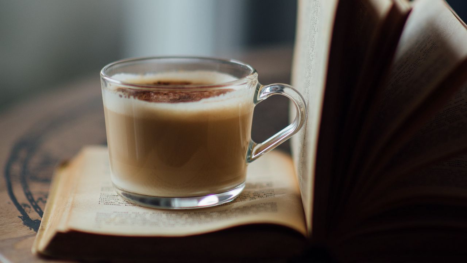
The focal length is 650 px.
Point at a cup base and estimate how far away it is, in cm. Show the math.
Location: (181, 200)
Endpoints: (120, 195), (239, 194)
Size in pixels = √((239 - 120)² + (195 - 194)²) = 119 px
Real size ≈ 6.6 cm
Depth = focal length × real size / size in pixels = 650 × 6.6 / 119 = 36.1 cm
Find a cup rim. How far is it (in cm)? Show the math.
Location: (177, 86)
Endpoints: (100, 74), (256, 74)
Size in pixels = 256 - 100 = 156 px
Real size ≈ 8.3 cm
Depth = focal length × real size / size in pixels = 650 × 8.3 / 156 = 34.6 cm
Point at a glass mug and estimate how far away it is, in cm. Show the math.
Location: (186, 128)
Endpoints: (107, 138), (305, 111)
Size in pixels = √((305 - 107)² + (138 - 111)²) = 200 px
Real size ≈ 10.9 cm
Depth = focal length × real size / size in pixels = 650 × 10.9 / 200 = 35.4 cm
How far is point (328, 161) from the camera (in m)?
0.310
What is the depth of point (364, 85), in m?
0.309
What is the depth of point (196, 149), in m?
0.348
